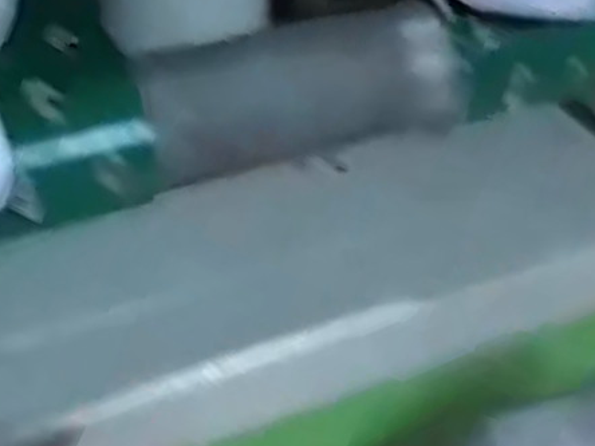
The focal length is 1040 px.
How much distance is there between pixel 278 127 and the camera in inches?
17.23

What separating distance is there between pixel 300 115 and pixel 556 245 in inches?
6.78

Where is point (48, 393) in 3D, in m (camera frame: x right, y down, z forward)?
(-0.116, 0.079, 0.485)

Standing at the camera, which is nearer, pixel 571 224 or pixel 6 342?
pixel 6 342

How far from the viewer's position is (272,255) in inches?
20.84

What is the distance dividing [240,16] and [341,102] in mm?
110

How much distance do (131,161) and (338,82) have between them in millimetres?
94

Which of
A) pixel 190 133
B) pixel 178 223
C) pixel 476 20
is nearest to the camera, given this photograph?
pixel 190 133

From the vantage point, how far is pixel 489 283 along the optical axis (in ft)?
1.727

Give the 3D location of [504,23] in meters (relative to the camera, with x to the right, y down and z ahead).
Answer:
(0.091, -0.087, 0.465)

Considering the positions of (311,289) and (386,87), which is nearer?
(386,87)

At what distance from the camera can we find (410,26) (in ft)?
1.491

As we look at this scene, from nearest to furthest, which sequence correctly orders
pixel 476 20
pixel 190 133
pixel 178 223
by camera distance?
pixel 190 133 < pixel 476 20 < pixel 178 223

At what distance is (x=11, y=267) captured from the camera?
1.580 ft

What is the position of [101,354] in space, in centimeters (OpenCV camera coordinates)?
(-9.4, 6.3, 50.0)

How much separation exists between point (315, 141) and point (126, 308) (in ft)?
0.432

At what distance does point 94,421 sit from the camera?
0.442 m

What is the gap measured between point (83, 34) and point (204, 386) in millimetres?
158

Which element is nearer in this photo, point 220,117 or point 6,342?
point 220,117

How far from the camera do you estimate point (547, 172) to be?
53.8cm

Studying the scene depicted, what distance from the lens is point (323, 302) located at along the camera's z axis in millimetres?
532

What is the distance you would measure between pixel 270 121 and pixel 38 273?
0.451 ft

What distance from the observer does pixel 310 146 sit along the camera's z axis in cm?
45.1
